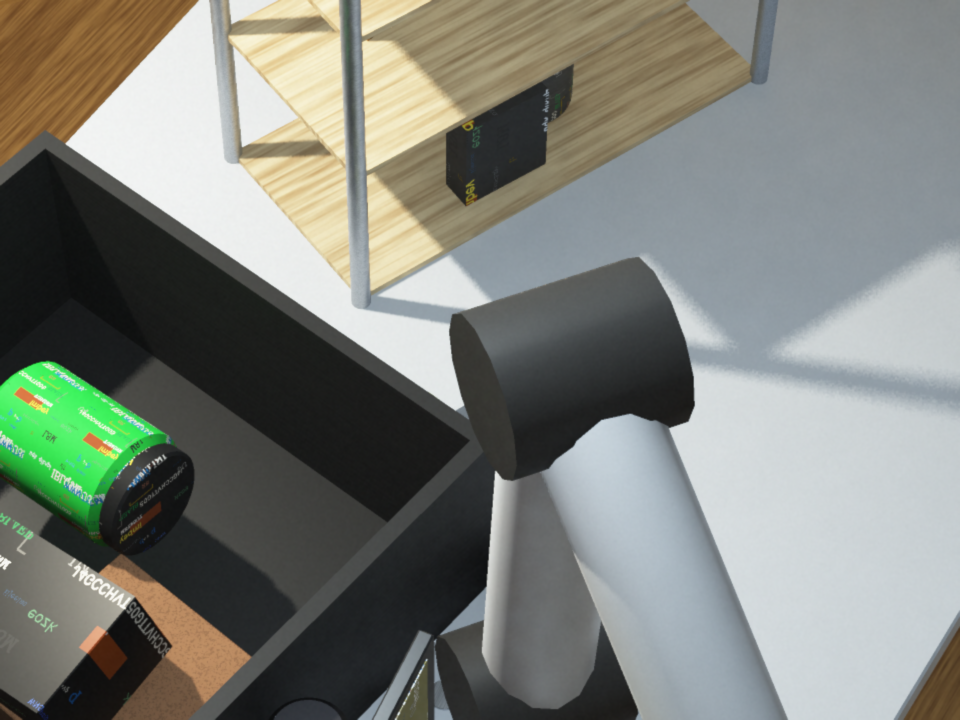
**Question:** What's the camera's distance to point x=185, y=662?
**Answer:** approx. 1.80 m

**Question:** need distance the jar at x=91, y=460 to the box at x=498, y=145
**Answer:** approx. 0.43 m

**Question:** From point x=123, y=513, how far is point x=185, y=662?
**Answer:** approx. 0.10 m

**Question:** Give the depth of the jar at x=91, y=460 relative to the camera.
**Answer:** approx. 1.82 m

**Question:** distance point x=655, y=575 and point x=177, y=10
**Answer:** approx. 1.91 m

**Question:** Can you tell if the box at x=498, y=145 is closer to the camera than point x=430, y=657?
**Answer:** no

